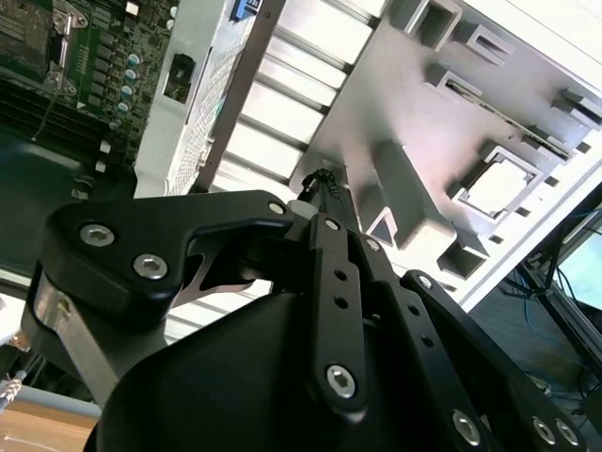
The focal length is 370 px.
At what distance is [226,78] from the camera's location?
0.257 m

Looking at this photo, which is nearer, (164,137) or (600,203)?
(164,137)

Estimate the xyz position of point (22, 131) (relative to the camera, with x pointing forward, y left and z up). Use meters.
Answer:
(0.323, 0.243, 0.080)

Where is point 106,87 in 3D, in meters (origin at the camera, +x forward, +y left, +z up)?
(0.303, 0.158, 0.112)

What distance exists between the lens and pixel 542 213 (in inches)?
15.39

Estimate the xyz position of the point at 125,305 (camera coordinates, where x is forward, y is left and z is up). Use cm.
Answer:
(7.0, 3.3, -1.6)

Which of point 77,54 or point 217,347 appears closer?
point 217,347

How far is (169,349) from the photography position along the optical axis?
66 millimetres

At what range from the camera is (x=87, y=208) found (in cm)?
8.2

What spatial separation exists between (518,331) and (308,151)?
1.742 metres

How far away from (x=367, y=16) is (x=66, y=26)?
23.1 cm

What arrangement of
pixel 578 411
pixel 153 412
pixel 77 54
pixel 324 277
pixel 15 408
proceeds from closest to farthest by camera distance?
pixel 153 412, pixel 324 277, pixel 77 54, pixel 15 408, pixel 578 411

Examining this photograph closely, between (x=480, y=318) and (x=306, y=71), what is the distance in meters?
1.630

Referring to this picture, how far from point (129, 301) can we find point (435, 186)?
0.345 metres

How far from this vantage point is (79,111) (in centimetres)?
31.4

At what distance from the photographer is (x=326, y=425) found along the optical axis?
0.061 metres

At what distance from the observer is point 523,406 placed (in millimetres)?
84

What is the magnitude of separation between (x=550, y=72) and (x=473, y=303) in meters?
0.271

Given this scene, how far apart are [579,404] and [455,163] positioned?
2286mm

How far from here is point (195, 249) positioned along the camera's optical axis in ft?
0.308

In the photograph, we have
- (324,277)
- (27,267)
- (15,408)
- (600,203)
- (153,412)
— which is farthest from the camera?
(600,203)

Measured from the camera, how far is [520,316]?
162.3cm

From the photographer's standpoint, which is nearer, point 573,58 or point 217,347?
point 217,347
